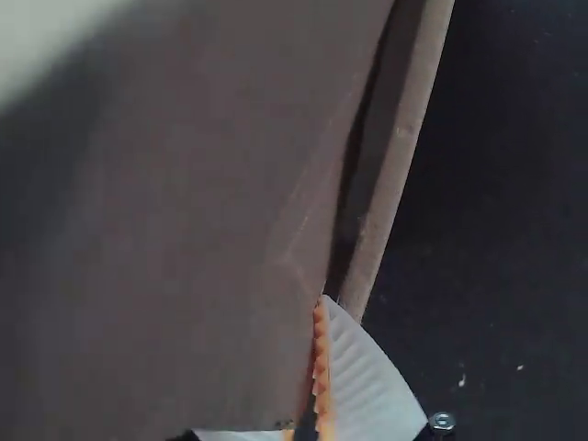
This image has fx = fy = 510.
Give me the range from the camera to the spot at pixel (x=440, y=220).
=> About 7.4 inches
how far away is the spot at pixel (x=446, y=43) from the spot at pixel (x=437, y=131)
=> About 1.4 inches
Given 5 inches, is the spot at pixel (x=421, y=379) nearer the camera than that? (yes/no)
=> No
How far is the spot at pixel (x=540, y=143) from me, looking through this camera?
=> About 6.7 inches
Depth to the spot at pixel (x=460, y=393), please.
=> About 8.0 inches
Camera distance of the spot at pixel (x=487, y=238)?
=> About 7.3 inches
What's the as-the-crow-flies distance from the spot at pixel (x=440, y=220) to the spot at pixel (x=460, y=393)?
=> About 3.1 inches
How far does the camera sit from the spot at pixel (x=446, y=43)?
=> About 6.7 inches
